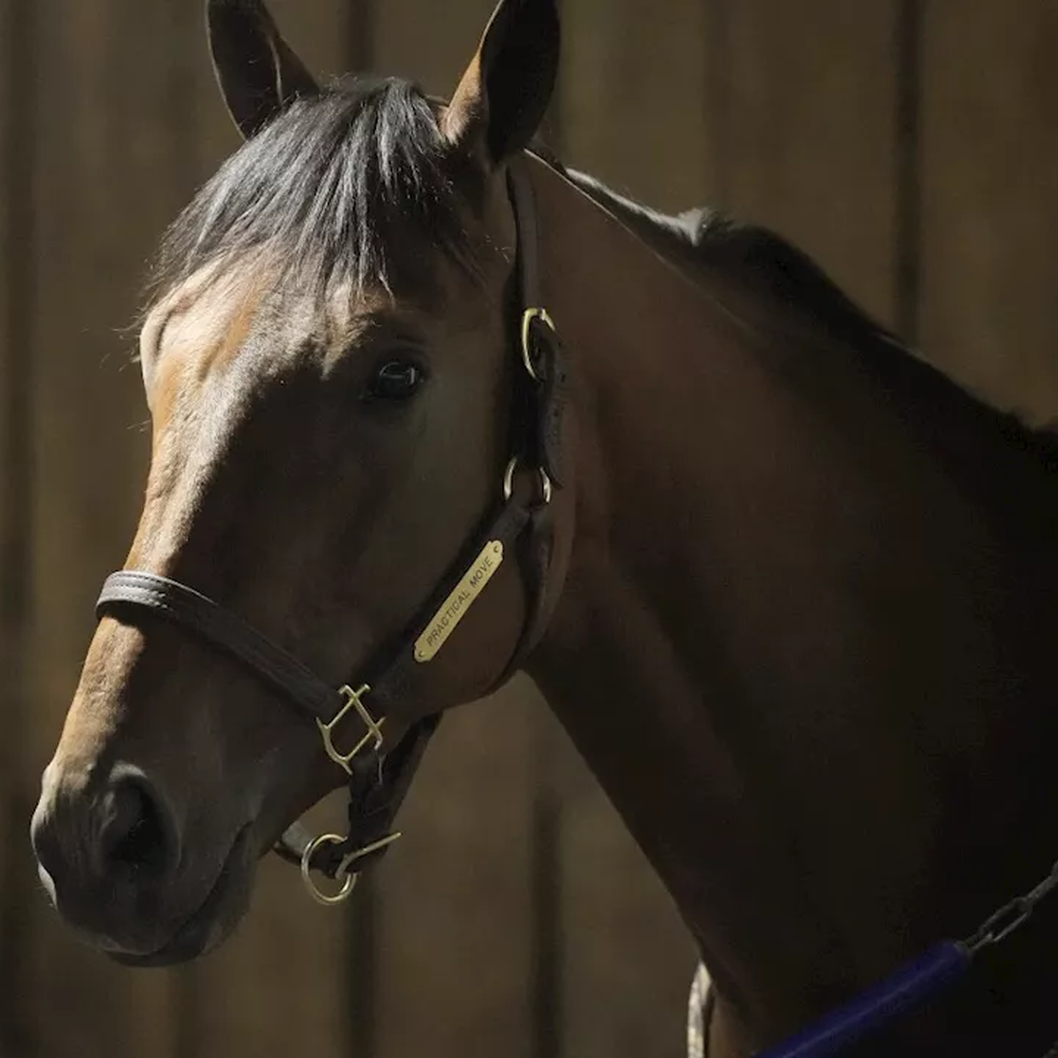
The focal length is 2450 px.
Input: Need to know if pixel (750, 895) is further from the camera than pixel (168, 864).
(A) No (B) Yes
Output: (B) Yes
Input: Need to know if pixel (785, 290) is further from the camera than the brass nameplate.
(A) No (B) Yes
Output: (B) Yes
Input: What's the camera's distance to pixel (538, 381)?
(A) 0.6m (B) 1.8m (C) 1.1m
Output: (B) 1.8m
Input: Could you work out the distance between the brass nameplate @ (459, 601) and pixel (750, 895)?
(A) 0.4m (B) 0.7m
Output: (A) 0.4m
